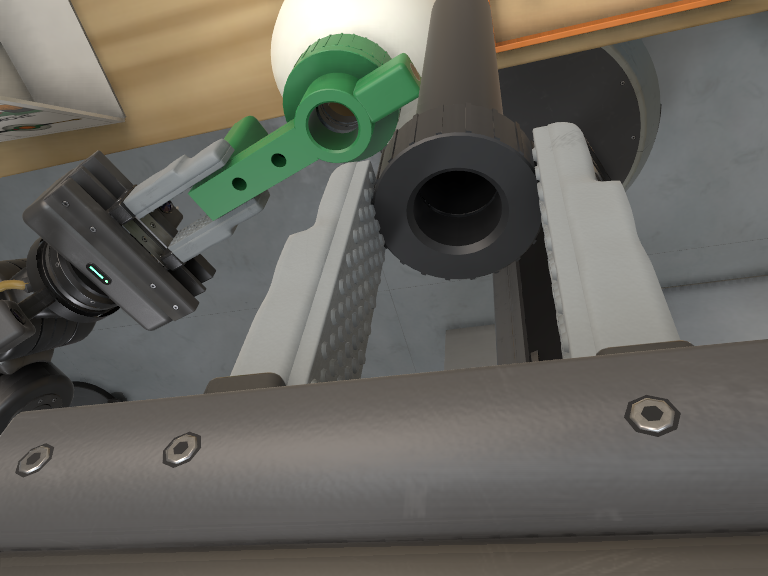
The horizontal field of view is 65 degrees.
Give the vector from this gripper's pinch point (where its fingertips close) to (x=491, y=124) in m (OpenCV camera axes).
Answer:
(0.006, -0.010, -0.015)

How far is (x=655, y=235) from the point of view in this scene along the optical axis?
156.6cm

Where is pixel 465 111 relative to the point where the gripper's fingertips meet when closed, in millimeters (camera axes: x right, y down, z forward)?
(1, -13, -12)

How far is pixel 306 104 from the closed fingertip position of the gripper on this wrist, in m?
0.188

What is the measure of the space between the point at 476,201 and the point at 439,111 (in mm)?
32

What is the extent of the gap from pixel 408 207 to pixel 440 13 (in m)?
0.126

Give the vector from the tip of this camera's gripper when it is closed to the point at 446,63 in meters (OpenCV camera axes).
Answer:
(0.001, -0.042, 0.035)

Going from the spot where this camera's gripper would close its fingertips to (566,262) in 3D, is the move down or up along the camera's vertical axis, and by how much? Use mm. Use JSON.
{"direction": "down", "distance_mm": 23}

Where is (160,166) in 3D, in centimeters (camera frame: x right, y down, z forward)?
(-58.8, -32.0, 159.4)

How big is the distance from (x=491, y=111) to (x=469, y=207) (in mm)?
29

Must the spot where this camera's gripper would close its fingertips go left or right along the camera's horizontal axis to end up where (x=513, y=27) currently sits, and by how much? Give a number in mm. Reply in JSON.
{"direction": "right", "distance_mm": 87}

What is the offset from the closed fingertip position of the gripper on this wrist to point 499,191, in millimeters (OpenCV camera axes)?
(8, 5, -12)

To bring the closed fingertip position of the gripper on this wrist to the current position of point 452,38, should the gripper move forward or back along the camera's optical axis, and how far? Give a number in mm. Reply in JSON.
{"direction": "forward", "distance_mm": 52}

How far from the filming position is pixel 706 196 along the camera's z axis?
4.862 ft

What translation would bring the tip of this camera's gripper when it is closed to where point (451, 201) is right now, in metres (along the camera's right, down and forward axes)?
(0.001, 0.003, 0.016)

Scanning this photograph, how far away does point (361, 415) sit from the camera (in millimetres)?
66

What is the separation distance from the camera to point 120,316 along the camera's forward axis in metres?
1.968

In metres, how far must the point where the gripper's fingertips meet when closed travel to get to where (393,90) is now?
0.173

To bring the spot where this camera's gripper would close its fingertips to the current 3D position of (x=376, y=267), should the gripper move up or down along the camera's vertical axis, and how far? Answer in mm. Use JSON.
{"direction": "down", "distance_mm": 22}

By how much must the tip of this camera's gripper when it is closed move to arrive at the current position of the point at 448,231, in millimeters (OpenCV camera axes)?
(-2, 12, 4)
